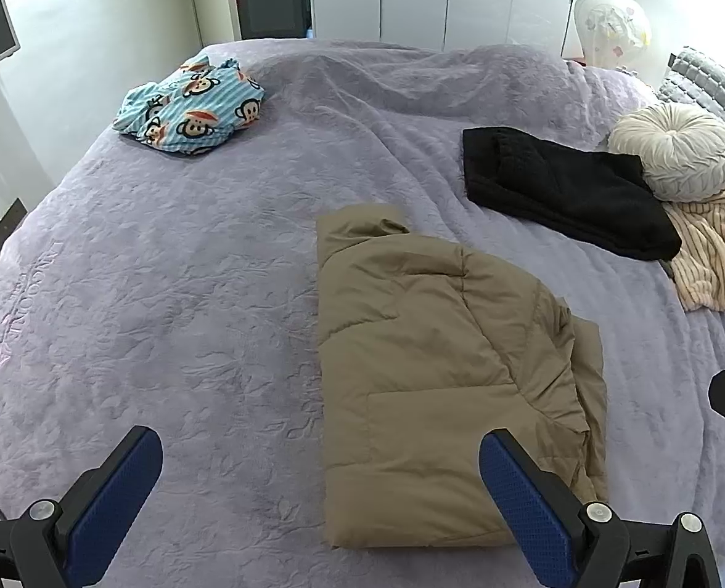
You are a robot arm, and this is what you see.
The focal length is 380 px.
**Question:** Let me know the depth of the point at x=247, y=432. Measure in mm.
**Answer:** 387 mm.

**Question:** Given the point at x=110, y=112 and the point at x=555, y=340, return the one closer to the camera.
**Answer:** The point at x=555, y=340.

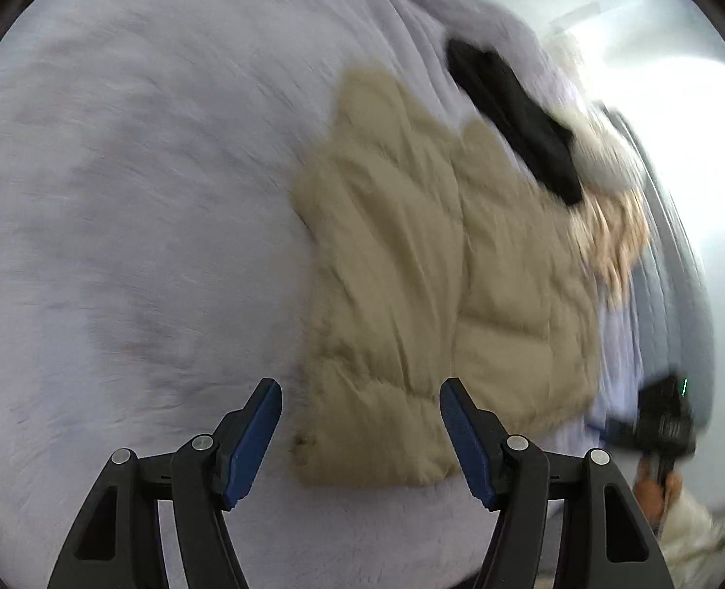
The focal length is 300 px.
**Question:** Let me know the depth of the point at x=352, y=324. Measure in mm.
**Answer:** 176 mm.

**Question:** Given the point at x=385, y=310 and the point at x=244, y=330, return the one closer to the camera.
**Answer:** The point at x=244, y=330.

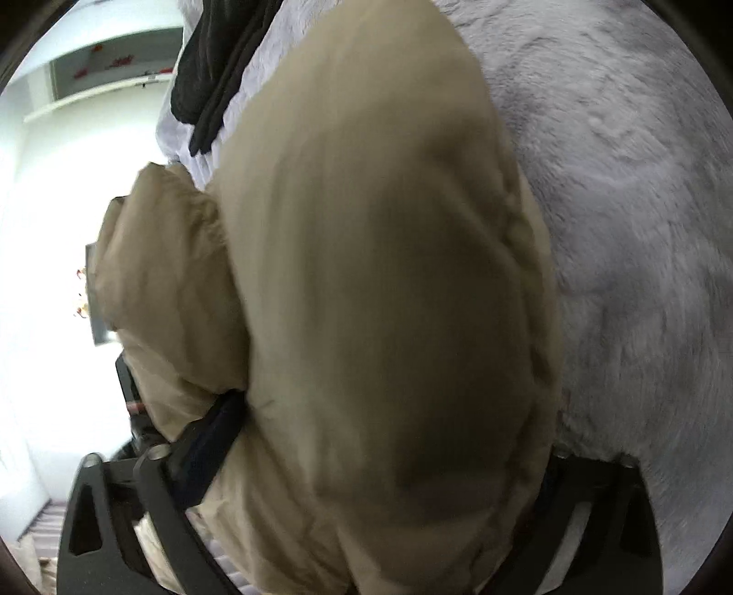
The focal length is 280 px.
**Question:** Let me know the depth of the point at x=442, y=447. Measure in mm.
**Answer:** 57 mm.

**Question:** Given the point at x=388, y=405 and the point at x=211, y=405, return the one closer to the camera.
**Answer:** The point at x=388, y=405.

